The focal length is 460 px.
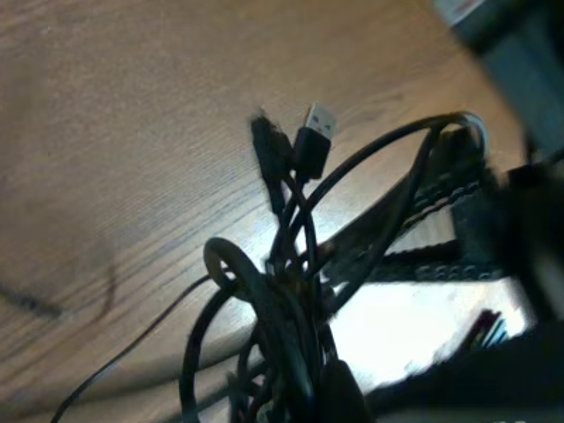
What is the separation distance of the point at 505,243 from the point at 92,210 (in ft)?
0.794

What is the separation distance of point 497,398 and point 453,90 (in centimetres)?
51.1

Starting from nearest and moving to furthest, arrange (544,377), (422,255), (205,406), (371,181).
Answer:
(544,377)
(422,255)
(205,406)
(371,181)

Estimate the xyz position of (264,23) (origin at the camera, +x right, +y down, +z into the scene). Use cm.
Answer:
(-1.3, -15.3, 37.7)

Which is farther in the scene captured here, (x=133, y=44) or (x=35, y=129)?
(x=133, y=44)

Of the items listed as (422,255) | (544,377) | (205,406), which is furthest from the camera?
(205,406)

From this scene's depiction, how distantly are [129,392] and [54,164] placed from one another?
0.509 feet

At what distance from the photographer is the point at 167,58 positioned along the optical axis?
1.075 feet

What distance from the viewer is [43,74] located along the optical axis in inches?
11.10

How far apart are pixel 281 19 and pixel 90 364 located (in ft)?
0.979

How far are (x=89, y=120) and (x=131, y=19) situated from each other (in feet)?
0.247

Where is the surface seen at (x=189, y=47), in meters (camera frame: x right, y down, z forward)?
(-0.065, -0.118, 0.338)

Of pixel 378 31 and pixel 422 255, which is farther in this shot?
pixel 378 31

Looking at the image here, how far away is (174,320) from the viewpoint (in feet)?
1.082

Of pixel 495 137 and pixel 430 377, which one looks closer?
pixel 430 377

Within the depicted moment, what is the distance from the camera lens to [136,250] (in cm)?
31.4

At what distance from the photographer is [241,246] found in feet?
1.193

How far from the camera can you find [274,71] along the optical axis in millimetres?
383

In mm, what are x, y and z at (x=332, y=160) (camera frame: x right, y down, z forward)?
(47, -47, 421)

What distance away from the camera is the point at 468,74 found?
1.853ft

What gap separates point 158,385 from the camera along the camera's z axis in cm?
32.3

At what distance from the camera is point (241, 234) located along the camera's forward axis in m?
0.364

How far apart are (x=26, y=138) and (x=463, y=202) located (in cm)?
24.4
